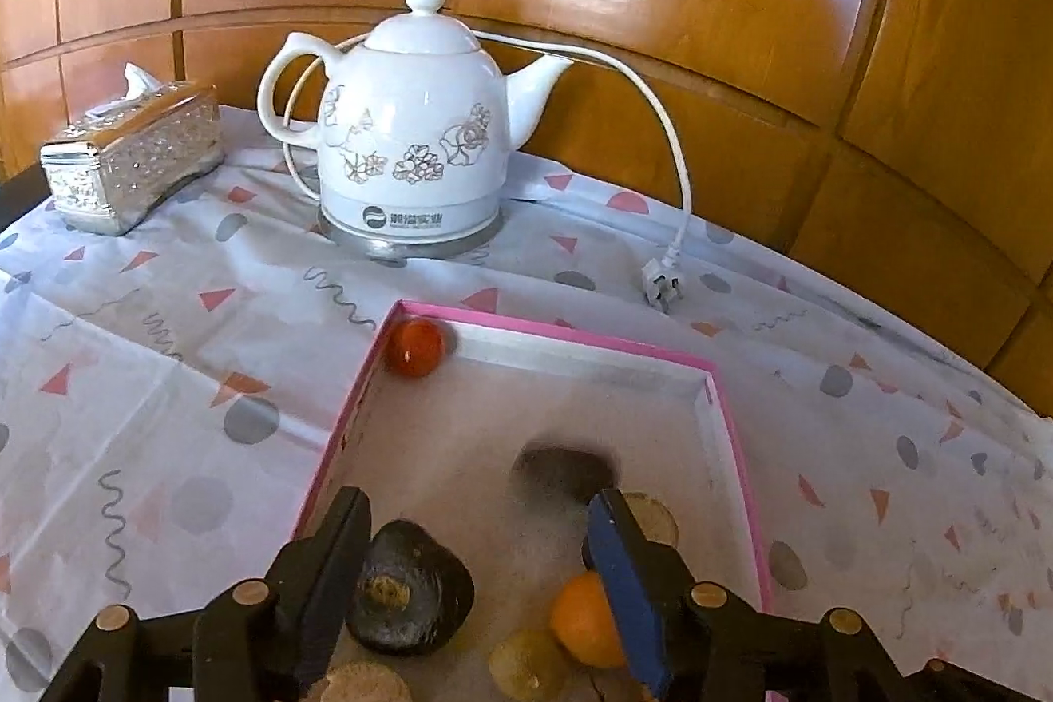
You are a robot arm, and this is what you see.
[INFO] the blurred dark fruit camera range: 22.8 centimetres
[INFO] the blurred dark fruit longest dimension: 5.1 centimetres
[INFO] the pink-rimmed tray observed depth: 24.3 centimetres
